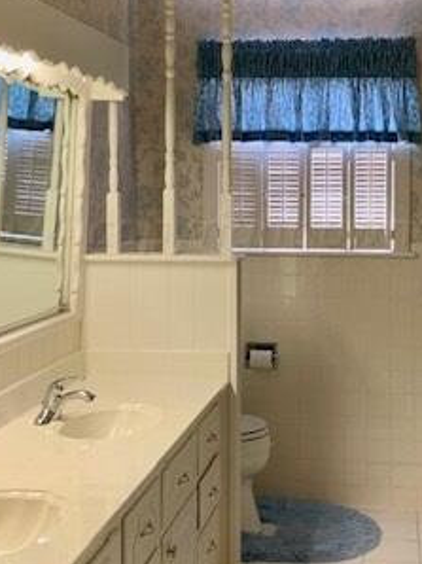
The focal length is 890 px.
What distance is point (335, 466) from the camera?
4266 mm

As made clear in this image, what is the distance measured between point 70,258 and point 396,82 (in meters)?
1.73

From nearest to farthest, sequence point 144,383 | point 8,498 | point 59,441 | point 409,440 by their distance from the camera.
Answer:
1. point 8,498
2. point 59,441
3. point 144,383
4. point 409,440

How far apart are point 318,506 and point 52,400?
1.94 meters

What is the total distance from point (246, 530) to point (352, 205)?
1.54 m

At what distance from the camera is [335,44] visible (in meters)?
4.07

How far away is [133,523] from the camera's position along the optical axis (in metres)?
2.17

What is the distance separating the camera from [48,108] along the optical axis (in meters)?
3.15

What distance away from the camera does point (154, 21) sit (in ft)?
13.9

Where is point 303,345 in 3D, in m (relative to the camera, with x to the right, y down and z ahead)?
(0.44, 0.30, 4.23)

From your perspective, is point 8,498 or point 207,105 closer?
point 8,498

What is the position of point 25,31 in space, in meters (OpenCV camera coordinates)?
(-0.52, -0.71, 2.51)

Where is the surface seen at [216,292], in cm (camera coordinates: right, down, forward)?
(2, 4, 335)

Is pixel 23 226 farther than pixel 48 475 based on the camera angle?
Yes

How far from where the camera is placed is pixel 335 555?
3690 millimetres

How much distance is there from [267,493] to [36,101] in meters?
2.28

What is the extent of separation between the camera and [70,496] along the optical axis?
2074 mm

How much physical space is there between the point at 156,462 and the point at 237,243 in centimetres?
208

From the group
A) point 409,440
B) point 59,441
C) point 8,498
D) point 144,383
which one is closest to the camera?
point 8,498

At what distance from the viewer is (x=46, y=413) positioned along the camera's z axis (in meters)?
2.73

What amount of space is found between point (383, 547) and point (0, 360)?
1.92 meters

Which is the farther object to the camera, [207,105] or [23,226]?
[207,105]

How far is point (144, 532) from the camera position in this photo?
2296mm
